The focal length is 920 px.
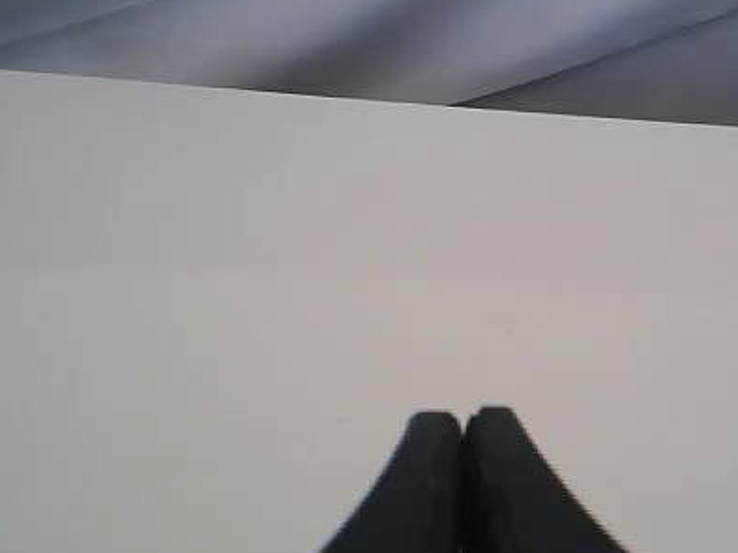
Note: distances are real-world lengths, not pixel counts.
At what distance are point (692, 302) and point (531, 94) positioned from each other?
50.5 cm

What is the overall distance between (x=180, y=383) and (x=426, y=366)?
110 millimetres

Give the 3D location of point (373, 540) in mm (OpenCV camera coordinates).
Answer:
(0, 24, 84)

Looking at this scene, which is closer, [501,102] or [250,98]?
[250,98]

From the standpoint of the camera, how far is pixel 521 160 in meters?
0.610

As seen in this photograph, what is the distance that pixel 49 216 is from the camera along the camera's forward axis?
544 millimetres

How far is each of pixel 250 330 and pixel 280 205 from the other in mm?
125

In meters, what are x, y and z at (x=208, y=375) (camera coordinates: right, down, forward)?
(-0.072, 0.045, 0.426)

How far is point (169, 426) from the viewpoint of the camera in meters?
0.398

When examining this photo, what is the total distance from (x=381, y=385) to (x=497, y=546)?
336 mm

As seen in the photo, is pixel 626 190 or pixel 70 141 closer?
pixel 626 190

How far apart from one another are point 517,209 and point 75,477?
296 millimetres

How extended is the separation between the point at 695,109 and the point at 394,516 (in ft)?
3.017

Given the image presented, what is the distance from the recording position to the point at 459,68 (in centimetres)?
92.2

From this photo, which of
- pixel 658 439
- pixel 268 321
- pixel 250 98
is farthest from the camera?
pixel 250 98

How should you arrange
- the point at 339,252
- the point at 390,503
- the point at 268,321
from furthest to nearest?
the point at 339,252
the point at 268,321
the point at 390,503

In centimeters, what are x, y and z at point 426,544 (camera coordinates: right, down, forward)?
(0.5, 2.4, 8.2)

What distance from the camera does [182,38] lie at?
3.061ft

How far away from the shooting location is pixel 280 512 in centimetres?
35.7

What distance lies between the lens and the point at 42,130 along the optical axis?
64.3 centimetres

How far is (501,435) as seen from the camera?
0.106 metres

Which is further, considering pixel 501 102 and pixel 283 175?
pixel 501 102

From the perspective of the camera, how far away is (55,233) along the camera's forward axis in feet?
1.740
